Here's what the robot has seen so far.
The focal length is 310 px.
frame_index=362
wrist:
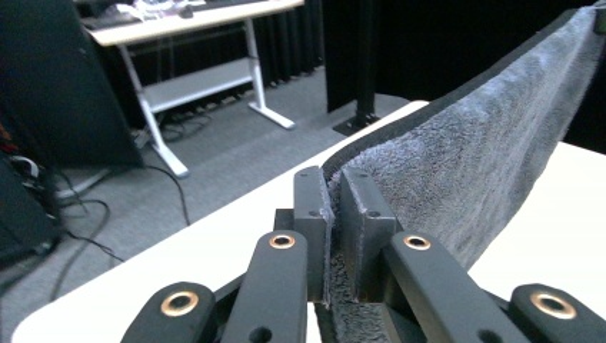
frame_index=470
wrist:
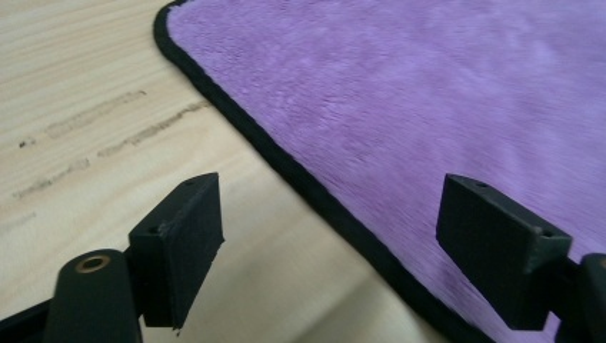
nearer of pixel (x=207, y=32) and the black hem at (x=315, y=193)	black hem at (x=315, y=193)
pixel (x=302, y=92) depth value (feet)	0.5
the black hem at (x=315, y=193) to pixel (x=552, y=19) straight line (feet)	0.7
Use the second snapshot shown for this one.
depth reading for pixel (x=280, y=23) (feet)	0.6
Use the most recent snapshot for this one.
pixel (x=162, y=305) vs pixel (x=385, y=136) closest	pixel (x=162, y=305)
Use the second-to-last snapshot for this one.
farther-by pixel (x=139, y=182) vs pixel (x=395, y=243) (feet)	5.6
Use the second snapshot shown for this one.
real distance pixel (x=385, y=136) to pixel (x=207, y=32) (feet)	0.4
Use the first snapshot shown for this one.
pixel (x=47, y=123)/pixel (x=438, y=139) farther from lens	pixel (x=47, y=123)
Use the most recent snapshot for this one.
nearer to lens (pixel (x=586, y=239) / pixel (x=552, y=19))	pixel (x=586, y=239)
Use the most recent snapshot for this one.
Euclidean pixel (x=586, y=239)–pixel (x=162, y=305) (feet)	0.6
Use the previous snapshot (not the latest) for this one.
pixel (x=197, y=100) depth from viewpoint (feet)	8.0
